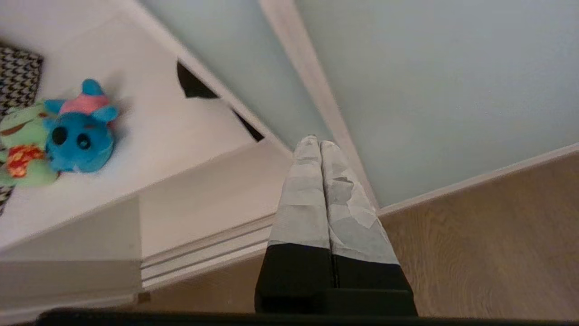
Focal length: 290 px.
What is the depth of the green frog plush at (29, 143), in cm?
60.2
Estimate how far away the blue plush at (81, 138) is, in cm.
54.1
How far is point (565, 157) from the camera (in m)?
0.80
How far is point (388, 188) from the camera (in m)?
0.63
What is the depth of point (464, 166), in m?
0.63
